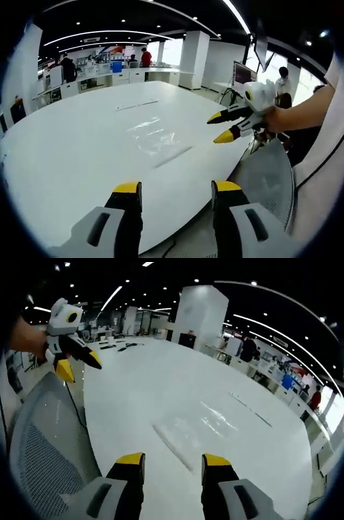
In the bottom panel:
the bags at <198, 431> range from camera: 29.7 centimeters
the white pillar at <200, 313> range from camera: 230.9 centimeters
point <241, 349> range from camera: 222.8 centimeters
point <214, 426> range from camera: 32.2 centimeters
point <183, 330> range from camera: 280.6 centimeters
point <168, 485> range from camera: 17.0 centimeters
